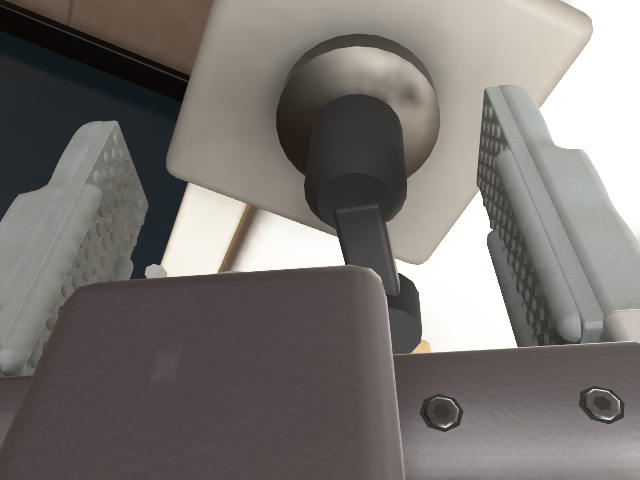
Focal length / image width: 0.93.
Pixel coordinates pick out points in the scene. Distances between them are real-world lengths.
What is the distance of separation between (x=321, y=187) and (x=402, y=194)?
0.022m

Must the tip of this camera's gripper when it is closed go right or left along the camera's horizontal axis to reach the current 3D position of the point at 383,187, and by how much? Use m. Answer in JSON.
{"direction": "right", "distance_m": 0.021}

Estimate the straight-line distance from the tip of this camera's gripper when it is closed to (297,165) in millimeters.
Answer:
43

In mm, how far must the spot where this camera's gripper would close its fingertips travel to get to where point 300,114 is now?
32

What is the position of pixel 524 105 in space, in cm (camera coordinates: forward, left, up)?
(13.4, -4.6, 3.0)

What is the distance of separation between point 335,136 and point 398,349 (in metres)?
0.069

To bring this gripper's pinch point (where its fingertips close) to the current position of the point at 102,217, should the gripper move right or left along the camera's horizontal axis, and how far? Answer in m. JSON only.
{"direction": "left", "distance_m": 0.046}

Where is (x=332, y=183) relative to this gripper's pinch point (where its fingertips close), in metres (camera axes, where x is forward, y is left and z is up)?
(-0.003, -0.008, -0.009)

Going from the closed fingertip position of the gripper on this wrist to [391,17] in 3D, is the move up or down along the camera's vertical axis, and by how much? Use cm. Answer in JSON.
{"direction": "up", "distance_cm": 4.3}

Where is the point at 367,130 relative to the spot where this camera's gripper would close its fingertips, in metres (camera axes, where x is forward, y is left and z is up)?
(0.004, -0.017, 0.006)

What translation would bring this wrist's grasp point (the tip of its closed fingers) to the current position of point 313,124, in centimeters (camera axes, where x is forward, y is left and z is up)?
(3.0, -0.2, 1.3)

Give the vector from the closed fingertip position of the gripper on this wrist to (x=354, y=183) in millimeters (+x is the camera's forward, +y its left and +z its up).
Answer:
(-3, -13, -9)

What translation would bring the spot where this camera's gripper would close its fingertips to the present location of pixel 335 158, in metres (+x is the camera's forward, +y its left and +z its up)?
(-0.003, -0.008, -0.002)

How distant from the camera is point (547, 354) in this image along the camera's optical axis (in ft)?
0.238

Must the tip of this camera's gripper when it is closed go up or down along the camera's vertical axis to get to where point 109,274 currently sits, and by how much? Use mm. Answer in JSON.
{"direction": "down", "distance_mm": 31}

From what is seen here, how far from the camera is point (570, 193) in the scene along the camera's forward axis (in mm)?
109

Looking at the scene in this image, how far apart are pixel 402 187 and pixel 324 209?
0.021m

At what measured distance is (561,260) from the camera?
3.86 inches

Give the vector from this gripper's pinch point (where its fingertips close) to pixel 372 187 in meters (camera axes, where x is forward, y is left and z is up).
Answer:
(-0.003, -0.018, -0.010)

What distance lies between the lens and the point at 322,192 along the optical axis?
156mm
